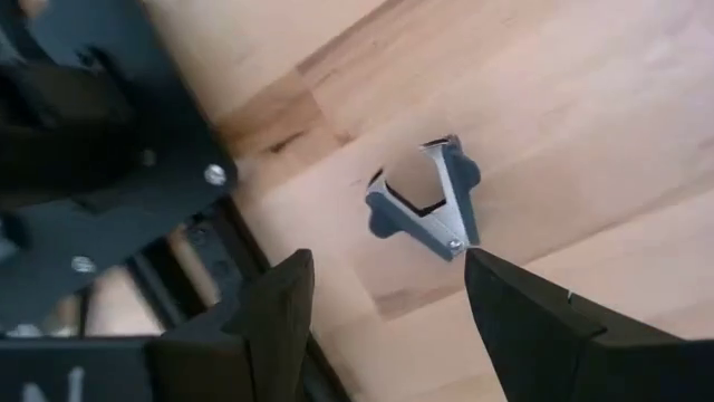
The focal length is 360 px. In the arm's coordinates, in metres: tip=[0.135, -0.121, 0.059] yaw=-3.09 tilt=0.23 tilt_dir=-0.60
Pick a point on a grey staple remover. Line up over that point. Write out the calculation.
Grey staple remover: at (454, 207)
Where the gripper would land: (405, 223)
Gap right in the picture ≈ 0.021 m
Gap up in the picture ≈ 0.007 m
Picture right, in the arm's axes = (cos(yaw), sin(yaw)) = (cos(-3.09), sin(-3.09)) = (-0.999, -0.052)
Picture up, in the arm's axes = (-sin(yaw), cos(yaw)) = (0.052, -0.999)
Move = gap right * picture right + gap up * picture up = 0.021 * (-0.999, -0.052) + 0.007 * (0.052, -0.999) = (-0.021, -0.008) m
New position = tip + move = (0.135, -0.121) + (-0.021, -0.008) = (0.114, -0.129) m
Distance to move = sqrt((-0.021)^2 + (-0.008)^2) = 0.022 m
Lined up before the move (within 0.02 m)? 0.022 >= 0.02, so no
